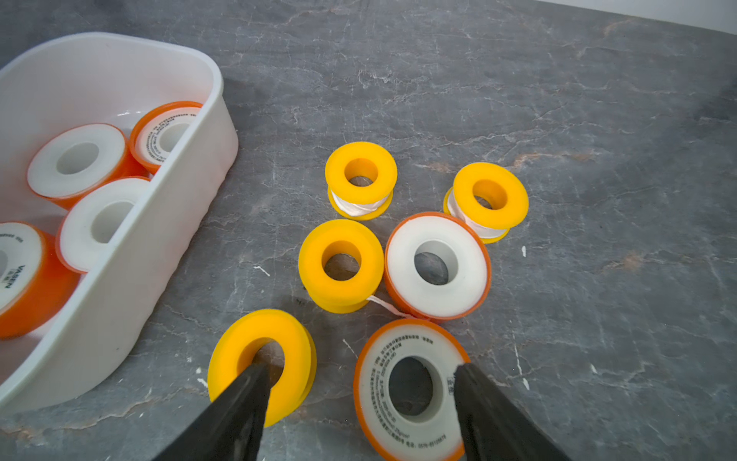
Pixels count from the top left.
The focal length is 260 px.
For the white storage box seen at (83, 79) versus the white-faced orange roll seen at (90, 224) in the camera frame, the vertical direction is up.
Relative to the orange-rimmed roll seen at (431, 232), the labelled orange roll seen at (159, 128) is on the left in the image.
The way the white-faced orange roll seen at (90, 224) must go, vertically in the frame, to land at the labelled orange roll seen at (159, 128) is up.
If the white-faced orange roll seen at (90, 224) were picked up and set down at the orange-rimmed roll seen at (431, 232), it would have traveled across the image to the right.
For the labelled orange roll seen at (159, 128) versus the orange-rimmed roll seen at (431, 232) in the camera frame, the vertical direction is up.
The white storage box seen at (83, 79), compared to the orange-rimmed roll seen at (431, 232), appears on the left side in the image.
